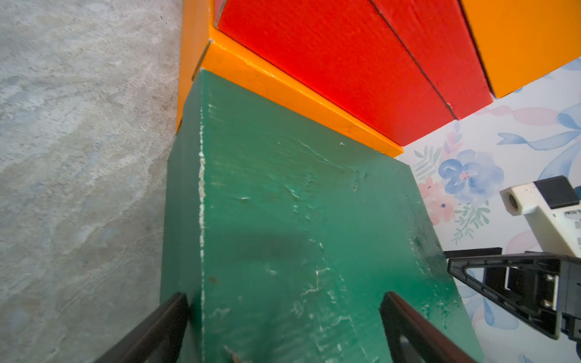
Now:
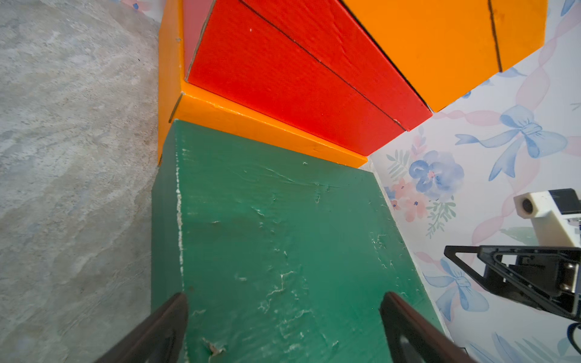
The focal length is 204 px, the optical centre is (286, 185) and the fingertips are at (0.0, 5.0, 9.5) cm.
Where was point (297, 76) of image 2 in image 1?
[348, 31]
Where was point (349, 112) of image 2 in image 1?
[397, 89]
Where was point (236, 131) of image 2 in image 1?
[269, 95]
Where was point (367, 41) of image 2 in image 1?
out of view
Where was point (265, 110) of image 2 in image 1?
[300, 77]
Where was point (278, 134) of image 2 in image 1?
[314, 106]
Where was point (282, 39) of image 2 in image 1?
out of view
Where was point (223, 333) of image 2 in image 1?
[250, 341]
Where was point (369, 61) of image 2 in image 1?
[440, 18]
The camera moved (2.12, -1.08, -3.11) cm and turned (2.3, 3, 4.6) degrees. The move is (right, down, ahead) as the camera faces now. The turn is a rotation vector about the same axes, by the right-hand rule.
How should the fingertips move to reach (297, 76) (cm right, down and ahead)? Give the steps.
In image 1: (348, 31)
Lens distortion: small
With the camera's turn undone = (348, 31) rotated by (-2.3, -3, -4.6) degrees = (323, 41)
Parallax in y = 41 - 76 = -35 px
Pixels from centre = 41 - 185 = -144 px
Depth = (focal length · move down - pixels from centre · move ahead) / parallax = (204 · (-1.08) - (-144) · (-3.11)) / (-35) = (-220.32 - 447.84) / (-35) = -668.16 / (-35) = 19.1 cm
Right of the camera ≈ 1.0 cm
Down from the camera ≈ -9.6 cm
From the fingertips = (right, down, depth) - fingertips = (1.0, -9.6, 19.1) - (0.0, 5.0, 9.5) = (1.0, -14.6, 9.6) cm
If I closed now, would that point be between the fingertips? no
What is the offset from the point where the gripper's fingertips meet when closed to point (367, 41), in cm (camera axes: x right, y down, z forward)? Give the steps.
In image 1: out of view, so can't triangulate
Estimated depth ≈ 18.5 cm
Right of the camera ≈ 7.4 cm
Down from the camera ≈ -12.2 cm
From the fingertips = (right, down, depth) - fingertips = (7.4, -12.2, 18.5) - (0.0, 5.0, 9.5) = (7.4, -17.2, 9.0) cm
If I closed now, would that point be between the fingertips? no
